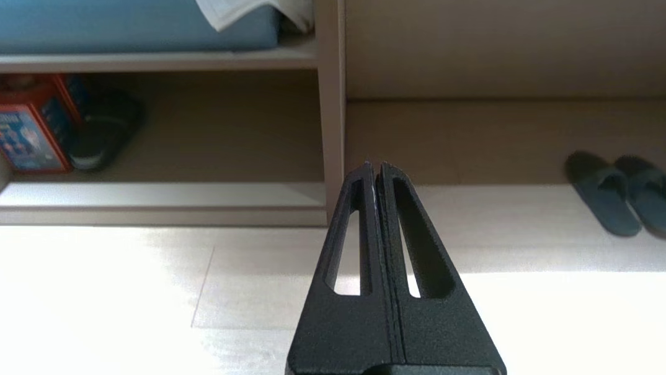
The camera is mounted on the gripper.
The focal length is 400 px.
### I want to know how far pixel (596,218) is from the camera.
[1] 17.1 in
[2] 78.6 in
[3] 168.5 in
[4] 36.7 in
[4]

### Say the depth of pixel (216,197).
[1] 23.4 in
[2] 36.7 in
[2]

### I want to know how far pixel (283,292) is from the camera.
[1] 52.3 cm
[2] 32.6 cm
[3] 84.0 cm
[3]

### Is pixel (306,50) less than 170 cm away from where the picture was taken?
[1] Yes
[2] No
[1]

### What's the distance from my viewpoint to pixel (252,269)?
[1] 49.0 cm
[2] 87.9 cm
[2]

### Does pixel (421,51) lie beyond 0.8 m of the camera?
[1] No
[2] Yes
[2]

